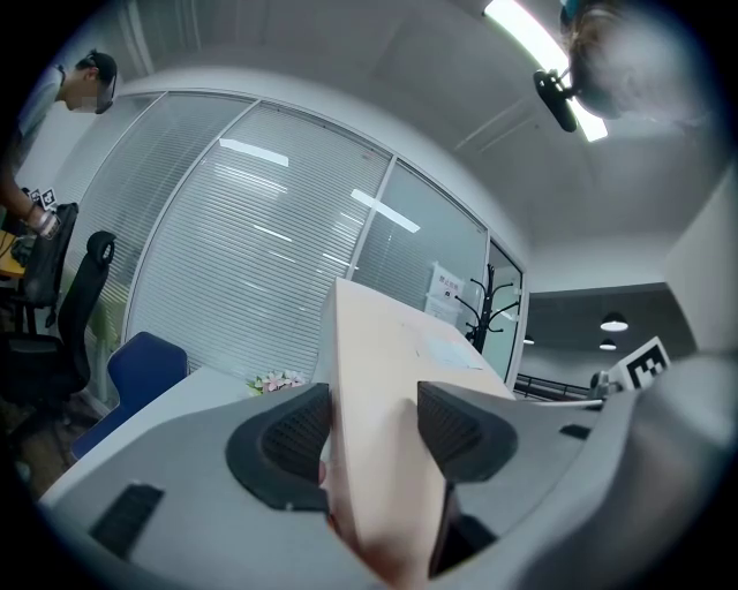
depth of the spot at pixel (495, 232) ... 148 cm.
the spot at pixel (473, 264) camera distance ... 130 cm.
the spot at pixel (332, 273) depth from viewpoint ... 87 cm.
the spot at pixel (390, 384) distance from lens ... 11 cm.
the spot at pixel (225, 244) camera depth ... 67 cm.
